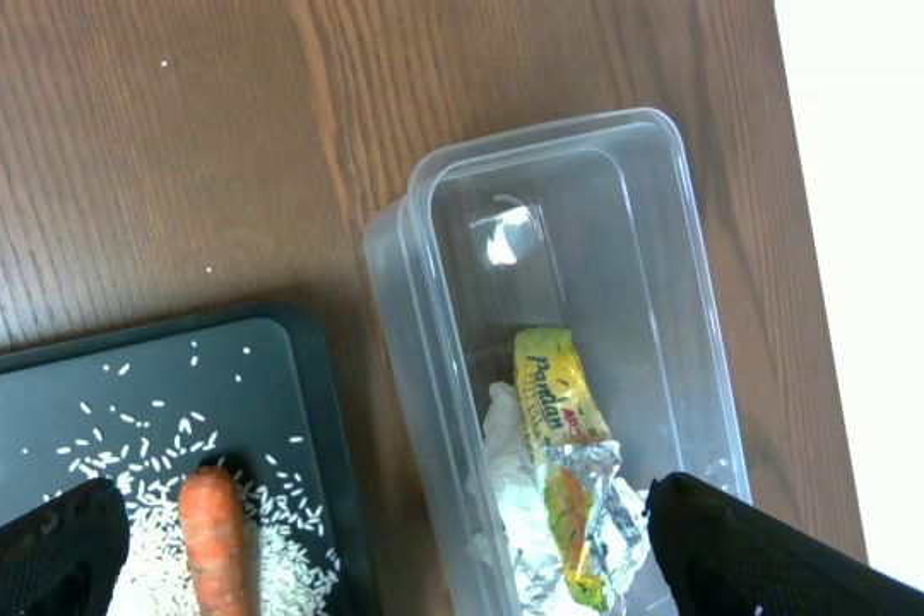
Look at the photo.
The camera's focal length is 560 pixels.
Say how far the tool tip is from the black tray near (4, 411). Answer in cm.
=> About 22.6 cm.
